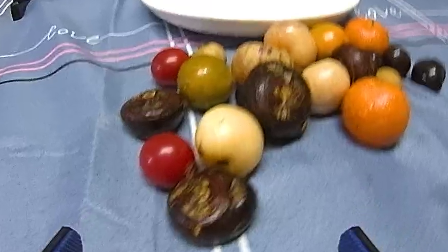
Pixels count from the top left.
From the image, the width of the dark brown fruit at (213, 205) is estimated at 3.9 cm.
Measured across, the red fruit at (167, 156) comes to 2.8 cm.
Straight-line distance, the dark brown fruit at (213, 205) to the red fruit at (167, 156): 3.7 cm.
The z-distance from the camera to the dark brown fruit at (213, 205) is 14.2 cm.
